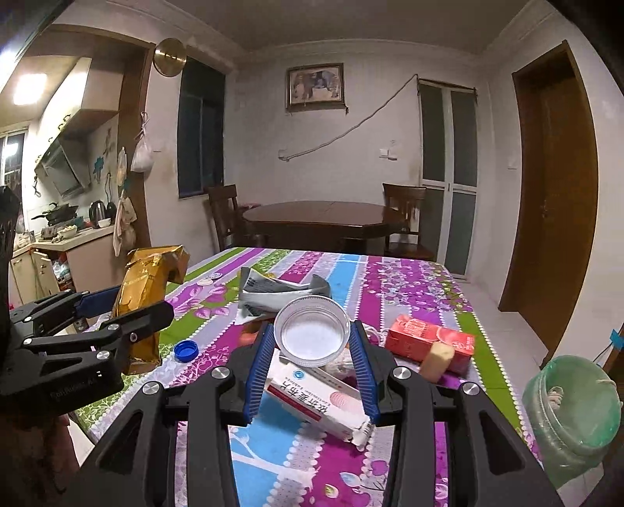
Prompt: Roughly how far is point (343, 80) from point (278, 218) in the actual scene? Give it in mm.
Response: 1645 millimeters

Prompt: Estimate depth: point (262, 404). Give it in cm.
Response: 23.4 centimeters

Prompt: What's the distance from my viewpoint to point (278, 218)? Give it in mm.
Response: 1346 millimeters

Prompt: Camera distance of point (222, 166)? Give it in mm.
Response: 2254 millimeters

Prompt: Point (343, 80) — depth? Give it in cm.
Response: 177.9 centimeters

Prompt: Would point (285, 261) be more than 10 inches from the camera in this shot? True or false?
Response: true

